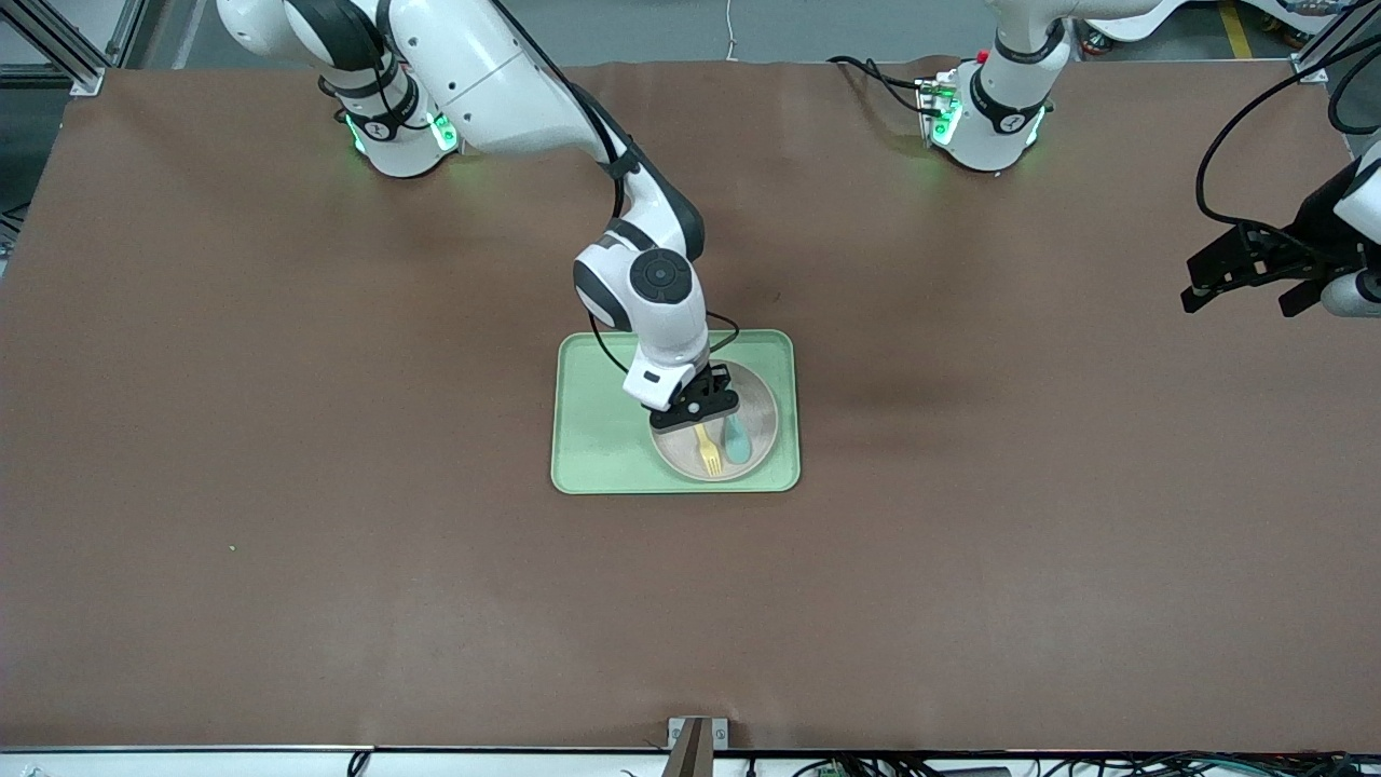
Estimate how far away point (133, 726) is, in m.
0.980
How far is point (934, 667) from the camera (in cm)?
99.4
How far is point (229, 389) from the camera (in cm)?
116.2
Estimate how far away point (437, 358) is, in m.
1.180
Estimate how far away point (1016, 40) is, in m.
1.041
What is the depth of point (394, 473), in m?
1.110
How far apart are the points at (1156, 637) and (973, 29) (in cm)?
218.7
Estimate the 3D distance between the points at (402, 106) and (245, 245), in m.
0.388
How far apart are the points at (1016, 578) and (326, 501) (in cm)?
104.2
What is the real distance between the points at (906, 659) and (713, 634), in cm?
27.2
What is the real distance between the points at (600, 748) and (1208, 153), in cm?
144.0
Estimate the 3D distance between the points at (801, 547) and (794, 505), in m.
0.063
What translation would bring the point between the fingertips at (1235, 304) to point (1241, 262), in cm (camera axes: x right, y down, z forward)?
-6.0, -2.4, -8.4
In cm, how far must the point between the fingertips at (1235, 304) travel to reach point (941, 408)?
49.7
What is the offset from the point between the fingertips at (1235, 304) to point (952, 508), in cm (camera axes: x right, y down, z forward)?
-10.6, 25.8, 42.0
